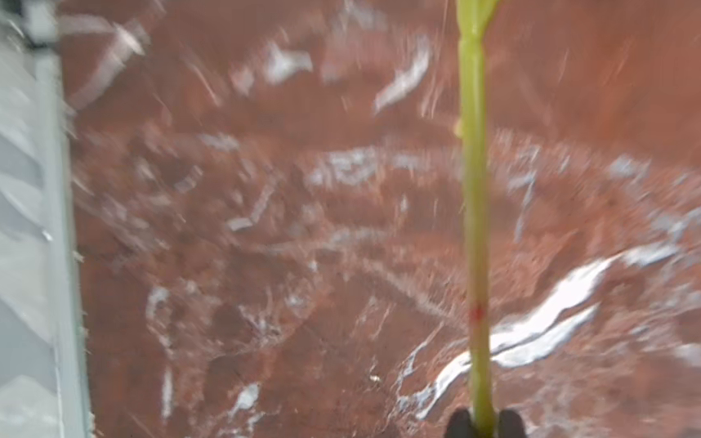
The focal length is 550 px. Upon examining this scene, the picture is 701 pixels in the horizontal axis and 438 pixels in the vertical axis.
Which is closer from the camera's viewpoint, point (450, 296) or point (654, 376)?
point (654, 376)

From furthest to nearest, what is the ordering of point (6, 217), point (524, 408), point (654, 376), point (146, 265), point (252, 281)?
point (6, 217) > point (146, 265) > point (252, 281) > point (524, 408) > point (654, 376)

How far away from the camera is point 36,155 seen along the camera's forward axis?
1.316 ft

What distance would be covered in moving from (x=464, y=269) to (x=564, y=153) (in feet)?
0.200

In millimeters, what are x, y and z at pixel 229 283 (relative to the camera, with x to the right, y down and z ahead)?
(-51, 25, 282)

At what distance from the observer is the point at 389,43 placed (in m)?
0.237

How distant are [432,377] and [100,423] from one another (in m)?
0.172

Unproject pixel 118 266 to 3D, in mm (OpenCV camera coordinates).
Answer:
(-107, 18, 311)

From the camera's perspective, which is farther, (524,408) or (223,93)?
(223,93)

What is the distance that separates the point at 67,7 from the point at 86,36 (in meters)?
0.020

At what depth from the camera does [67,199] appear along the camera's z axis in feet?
1.062

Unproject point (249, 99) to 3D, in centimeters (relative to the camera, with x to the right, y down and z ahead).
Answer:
(-4.4, -5.4, 27.1)

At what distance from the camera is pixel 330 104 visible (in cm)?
25.2

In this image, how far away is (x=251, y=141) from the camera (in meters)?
0.273

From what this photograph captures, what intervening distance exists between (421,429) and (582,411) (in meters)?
0.067

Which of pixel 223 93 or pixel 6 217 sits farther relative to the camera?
pixel 6 217

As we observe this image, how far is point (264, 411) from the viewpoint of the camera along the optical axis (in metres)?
0.278

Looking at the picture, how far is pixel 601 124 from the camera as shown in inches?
7.79

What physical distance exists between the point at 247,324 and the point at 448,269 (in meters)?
0.099

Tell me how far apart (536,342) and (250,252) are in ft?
0.443

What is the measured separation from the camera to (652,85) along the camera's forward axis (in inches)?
7.38

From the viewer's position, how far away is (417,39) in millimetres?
231

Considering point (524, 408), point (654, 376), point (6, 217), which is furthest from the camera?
point (6, 217)
